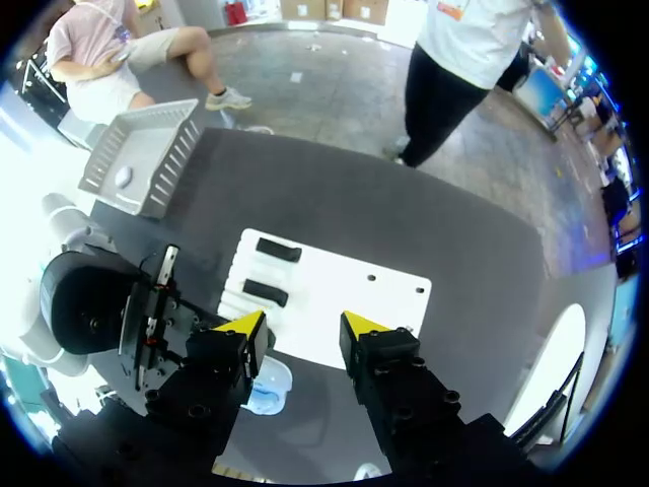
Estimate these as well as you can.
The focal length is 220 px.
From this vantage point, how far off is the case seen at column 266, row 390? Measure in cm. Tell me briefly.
Around 9.4 cm.
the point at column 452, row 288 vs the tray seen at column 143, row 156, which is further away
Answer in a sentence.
The farther one is the tray seen at column 143, row 156.
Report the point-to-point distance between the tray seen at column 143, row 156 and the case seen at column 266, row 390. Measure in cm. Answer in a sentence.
The distance is about 54.0 cm.
